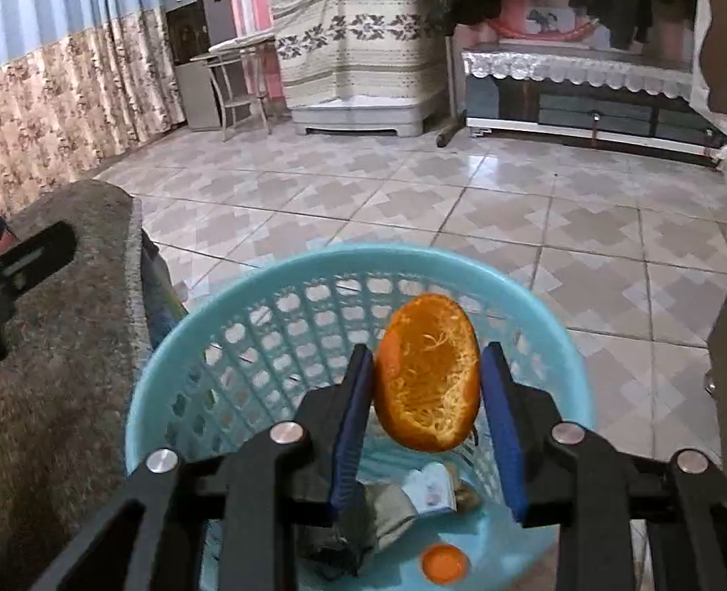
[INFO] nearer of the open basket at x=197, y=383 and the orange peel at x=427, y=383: orange peel
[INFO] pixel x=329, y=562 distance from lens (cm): 30
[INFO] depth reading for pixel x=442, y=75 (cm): 183
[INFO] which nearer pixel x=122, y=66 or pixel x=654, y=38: pixel x=654, y=38
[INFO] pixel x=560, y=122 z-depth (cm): 156
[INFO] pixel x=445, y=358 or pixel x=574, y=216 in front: pixel x=445, y=358
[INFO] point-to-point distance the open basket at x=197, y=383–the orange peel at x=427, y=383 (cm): 21
